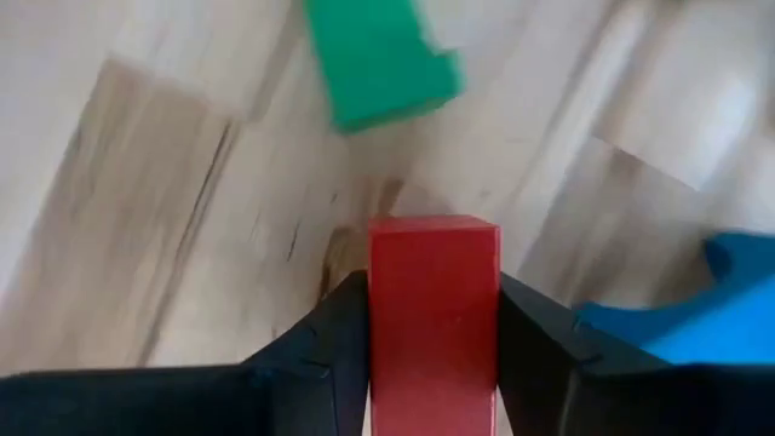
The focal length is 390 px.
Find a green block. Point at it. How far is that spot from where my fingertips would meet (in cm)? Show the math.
Where the fingertips would meet: at (432, 285), depth ≈ 10.9 cm
Green block: at (391, 79), depth ≈ 10.5 cm
Forward = object depth − fingertip depth = 10.5 − 10.9 = -0.4 cm
Right of the fingertips ≈ -1.1 cm
Down from the fingertips ≈ -5.6 cm
Distance = √(forward² + right² + down²) = √((-0.4)² + (-1.1)² + (-5.6)²) = 5.7 cm
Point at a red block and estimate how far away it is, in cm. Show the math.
Pixel: (434, 262)
Opposite edges: (371, 325), (495, 325)
Span in the image = 495 − 371 = 124 px
Actual span ≈ 2.8 cm
Depth = focal length × actual span / span in the image = 390 × 2.8 / 124 = 8.8 cm
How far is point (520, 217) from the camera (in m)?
0.12
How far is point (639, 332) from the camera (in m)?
0.10
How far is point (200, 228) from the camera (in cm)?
11.3
